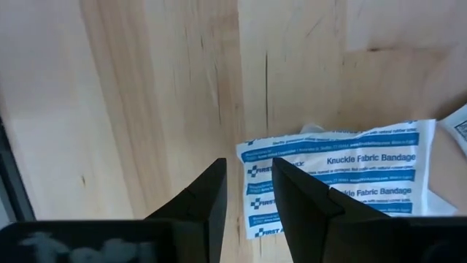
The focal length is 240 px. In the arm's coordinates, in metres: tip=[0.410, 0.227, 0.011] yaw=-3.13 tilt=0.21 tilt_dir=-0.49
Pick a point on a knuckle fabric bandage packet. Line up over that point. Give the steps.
Knuckle fabric bandage packet: pixel (372, 163)
Spot straight below the gripper: (257, 164)
Gap right in the picture ~ 0.053 m
Gap up in the picture ~ 0.003 m
Picture right, in the arm's axes = (cos(yaw), sin(yaw)) = (cos(-3.13), sin(-3.13)) = (-1.000, -0.012)
Picture up, in the arm's axes = (-sin(yaw), cos(yaw)) = (0.012, -1.000)
Move = gap right * picture right + gap up * picture up = 0.053 * (-1.000, -0.012) + 0.003 * (0.012, -1.000) = (-0.053, -0.004) m
New position = tip + move = (0.410, 0.227) + (-0.053, -0.004) = (0.357, 0.223) m
Distance to move = sqrt((-0.053)**2 + (-0.004)**2) = 0.053 m
Lined up before moving (within 0.02 m)? 0.053 >= 0.02, so no
